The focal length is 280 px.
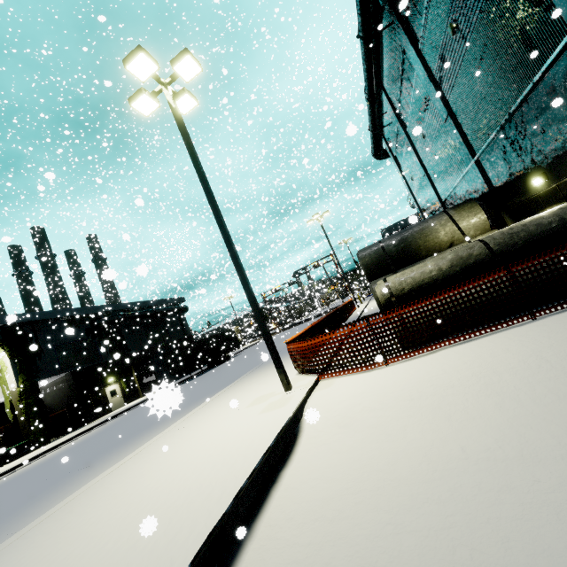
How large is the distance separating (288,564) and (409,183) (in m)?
30.3

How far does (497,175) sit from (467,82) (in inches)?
149

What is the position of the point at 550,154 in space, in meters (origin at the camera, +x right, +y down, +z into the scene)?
(7.88, -3.80, 8.36)

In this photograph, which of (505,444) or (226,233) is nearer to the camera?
(505,444)

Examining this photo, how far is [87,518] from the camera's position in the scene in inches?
187

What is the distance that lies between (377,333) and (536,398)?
10.4 ft

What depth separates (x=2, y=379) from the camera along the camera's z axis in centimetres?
2312

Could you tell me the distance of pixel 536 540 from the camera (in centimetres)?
211

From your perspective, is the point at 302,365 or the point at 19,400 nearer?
the point at 302,365

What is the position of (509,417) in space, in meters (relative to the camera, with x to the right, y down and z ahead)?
(2.84, 1.68, 3.56)

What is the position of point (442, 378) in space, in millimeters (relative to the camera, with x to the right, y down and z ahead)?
(2649, 1587, 4723)

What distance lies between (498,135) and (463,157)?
3.11 m

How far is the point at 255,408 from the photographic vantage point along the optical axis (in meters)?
7.12

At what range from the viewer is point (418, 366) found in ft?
18.9

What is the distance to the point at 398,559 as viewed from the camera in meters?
2.41

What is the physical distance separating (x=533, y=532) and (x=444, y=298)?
4543 millimetres

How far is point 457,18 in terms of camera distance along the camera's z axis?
9.61 meters

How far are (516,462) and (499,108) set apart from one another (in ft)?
37.6

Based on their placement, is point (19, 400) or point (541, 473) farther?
point (19, 400)

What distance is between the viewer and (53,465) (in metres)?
13.1

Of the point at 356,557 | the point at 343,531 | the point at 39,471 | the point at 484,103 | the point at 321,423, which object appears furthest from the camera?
the point at 39,471

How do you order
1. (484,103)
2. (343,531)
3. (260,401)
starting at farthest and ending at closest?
(484,103) → (260,401) → (343,531)

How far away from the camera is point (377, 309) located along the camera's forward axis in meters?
20.0
